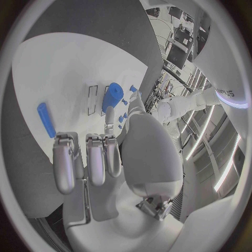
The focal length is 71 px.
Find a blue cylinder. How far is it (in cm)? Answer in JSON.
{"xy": [113, 95], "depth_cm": 12.8}
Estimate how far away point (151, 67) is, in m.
0.313
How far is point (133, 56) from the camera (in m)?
0.166
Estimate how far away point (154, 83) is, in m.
0.578
